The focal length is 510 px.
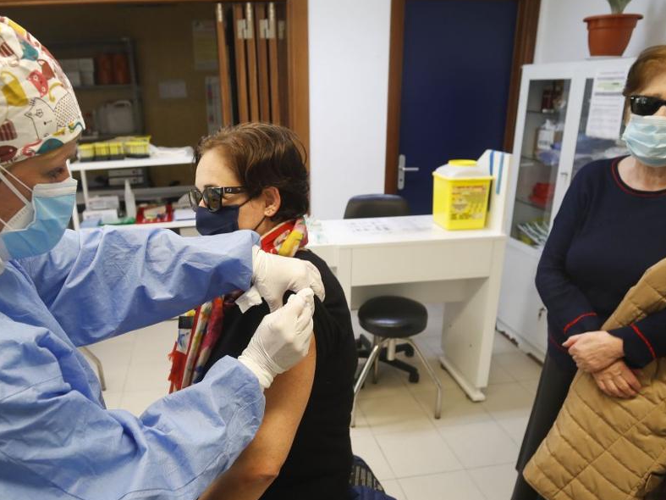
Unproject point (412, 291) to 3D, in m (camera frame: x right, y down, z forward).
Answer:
(0.42, 0.23, 2.87)

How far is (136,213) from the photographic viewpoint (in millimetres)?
3288

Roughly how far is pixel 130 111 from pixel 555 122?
332 centimetres

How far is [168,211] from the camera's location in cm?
333

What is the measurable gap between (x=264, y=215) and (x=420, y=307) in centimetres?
162

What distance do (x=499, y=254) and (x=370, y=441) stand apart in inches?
43.5

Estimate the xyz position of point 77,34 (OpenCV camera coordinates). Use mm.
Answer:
(-2259, -1903, 4309)

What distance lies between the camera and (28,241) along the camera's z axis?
74cm

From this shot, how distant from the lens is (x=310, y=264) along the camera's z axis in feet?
3.38

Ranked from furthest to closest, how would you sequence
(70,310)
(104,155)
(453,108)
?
(453,108) > (104,155) > (70,310)

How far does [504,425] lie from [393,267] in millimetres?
966

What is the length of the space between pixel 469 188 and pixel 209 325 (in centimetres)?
181

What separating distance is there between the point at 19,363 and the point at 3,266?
0.68 feet

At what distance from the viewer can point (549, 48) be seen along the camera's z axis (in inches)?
142

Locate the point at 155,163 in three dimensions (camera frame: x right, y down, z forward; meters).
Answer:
(-1.10, -0.53, 3.04)

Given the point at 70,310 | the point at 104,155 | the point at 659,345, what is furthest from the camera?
the point at 104,155

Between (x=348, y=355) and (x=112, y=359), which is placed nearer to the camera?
(x=348, y=355)

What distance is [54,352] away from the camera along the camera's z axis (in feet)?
2.33

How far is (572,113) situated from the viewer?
2854 mm

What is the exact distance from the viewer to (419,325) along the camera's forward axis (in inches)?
99.8

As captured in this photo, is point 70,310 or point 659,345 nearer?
point 70,310

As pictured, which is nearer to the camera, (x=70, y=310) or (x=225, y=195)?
(x=70, y=310)

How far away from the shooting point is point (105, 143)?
309 centimetres
